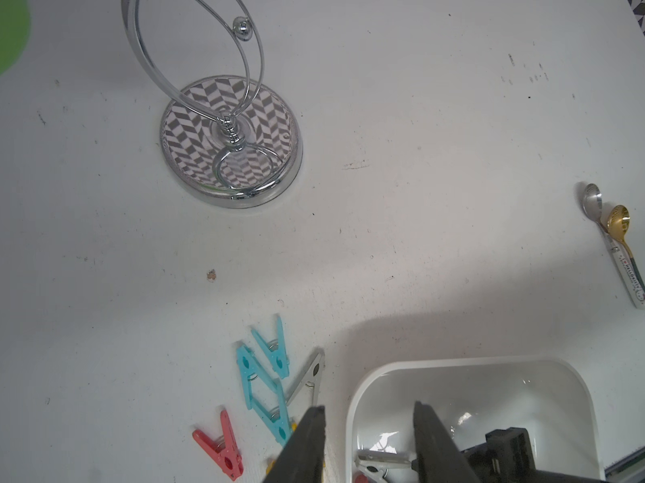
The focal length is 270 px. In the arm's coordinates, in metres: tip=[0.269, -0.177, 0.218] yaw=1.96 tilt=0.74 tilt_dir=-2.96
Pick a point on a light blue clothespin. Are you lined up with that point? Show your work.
Light blue clothespin: at (277, 421)
Going straight down, the gripper lands at: (312, 353)
Error right in the image ≈ -0.034 m
Error up in the image ≈ -0.059 m
Image right, in the arm's axes = (cos(yaw), sin(yaw)) = (cos(1.96), sin(1.96)) = (-0.379, 0.925)
Image up, in the arm's axes = (-sin(yaw), cos(yaw)) = (-0.925, -0.379)
Move = error right × image right + error up × image up = -0.034 × (-0.379, 0.925) + (-0.059) × (-0.925, -0.379) = (0.067, -0.009) m
Goal = tip + move = (0.269, -0.177) + (0.067, -0.009) = (0.336, -0.186) m
Length of the move = √(0.067² + (-0.009)²) = 0.068 m
Lined up (within 0.02 m)? 0.068 ≥ 0.02, so no
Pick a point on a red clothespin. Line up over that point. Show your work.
Red clothespin: at (224, 453)
Going straight down, the gripper lands at: (312, 353)
Error right in the image ≈ -0.082 m
Error up in the image ≈ -0.081 m
Image right, in the arm's axes = (cos(yaw), sin(yaw)) = (cos(1.96), sin(1.96)) = (-0.379, 0.925)
Image up, in the arm's axes = (-sin(yaw), cos(yaw)) = (-0.925, -0.379)
Move = error right × image right + error up × image up = -0.082 × (-0.379, 0.925) + (-0.081) × (-0.925, -0.379) = (0.106, -0.045) m
Goal = tip + move = (0.269, -0.177) + (0.106, -0.045) = (0.375, -0.222) m
Length of the move = √(0.106² + (-0.045)²) = 0.115 m
Already lined up (within 0.02 m)? 0.115 ≥ 0.02, so no
